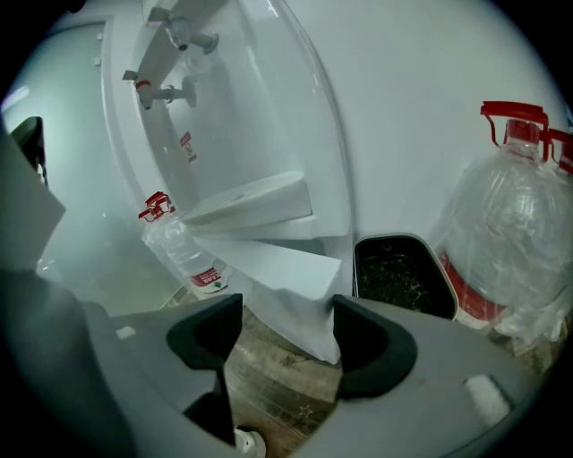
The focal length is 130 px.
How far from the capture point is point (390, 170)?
0.269m

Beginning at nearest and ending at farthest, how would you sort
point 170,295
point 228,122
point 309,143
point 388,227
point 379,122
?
1. point 309,143
2. point 228,122
3. point 379,122
4. point 388,227
5. point 170,295

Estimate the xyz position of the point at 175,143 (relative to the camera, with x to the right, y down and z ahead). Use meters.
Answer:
(-0.185, -0.140, 0.166)

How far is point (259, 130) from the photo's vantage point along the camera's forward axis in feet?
0.385

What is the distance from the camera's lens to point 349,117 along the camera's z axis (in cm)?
24.4

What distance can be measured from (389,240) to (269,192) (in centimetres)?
38.5

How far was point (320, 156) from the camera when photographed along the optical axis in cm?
9.8

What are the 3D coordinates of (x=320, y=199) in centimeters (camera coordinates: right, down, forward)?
(3.0, -2.4, 11.3)

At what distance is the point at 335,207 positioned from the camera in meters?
0.111

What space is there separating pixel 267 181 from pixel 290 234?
0.060 metres

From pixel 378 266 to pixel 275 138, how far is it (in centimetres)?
39.9

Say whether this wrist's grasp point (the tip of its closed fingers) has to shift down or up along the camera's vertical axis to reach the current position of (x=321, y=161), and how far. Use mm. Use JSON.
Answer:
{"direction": "up", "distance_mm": 105}

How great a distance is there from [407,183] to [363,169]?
122mm

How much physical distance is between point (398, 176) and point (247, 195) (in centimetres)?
36.1

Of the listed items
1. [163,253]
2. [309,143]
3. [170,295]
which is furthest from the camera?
[170,295]

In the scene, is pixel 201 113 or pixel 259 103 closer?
pixel 259 103

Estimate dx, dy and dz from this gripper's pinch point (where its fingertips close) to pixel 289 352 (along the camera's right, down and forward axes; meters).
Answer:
(0.016, 0.338, 0.223)

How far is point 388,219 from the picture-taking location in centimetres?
33.3

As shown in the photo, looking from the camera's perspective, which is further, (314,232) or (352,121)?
(352,121)

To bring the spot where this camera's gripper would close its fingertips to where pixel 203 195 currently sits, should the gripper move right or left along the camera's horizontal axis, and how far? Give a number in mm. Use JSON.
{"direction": "left", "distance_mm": 133}

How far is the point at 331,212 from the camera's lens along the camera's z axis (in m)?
0.115

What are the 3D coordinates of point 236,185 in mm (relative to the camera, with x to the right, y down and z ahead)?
(-65, -54, 166)

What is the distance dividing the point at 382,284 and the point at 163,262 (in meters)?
0.898

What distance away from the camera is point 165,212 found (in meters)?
0.392

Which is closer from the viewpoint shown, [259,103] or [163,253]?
[259,103]

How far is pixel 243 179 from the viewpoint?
15.7cm

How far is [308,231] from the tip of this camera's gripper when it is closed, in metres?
0.060
